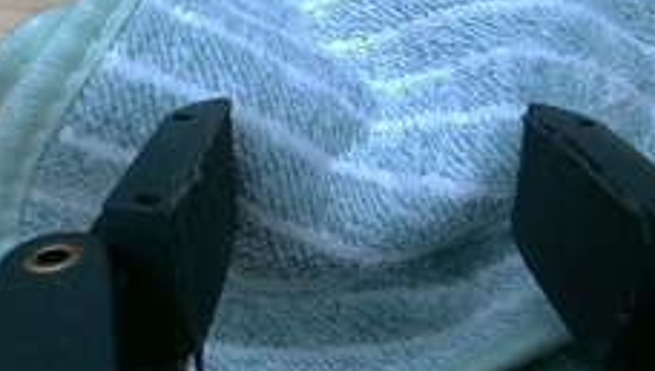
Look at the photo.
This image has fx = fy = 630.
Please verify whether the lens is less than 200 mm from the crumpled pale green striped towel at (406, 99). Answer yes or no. yes
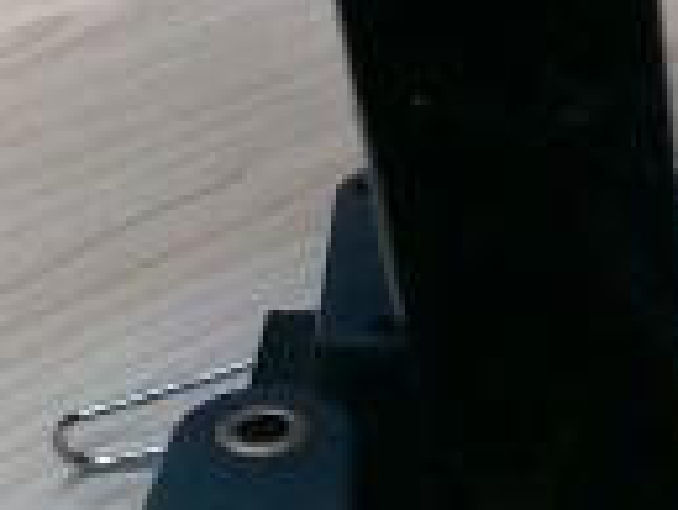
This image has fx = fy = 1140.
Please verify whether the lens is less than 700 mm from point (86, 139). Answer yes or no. yes
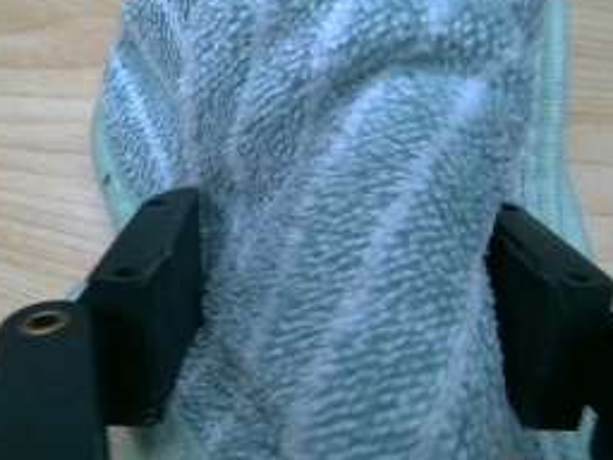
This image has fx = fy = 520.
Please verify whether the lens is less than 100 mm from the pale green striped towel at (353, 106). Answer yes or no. yes
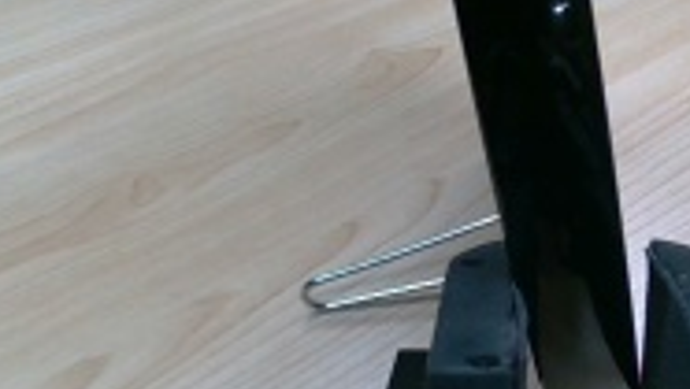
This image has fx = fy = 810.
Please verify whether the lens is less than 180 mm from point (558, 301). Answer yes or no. yes
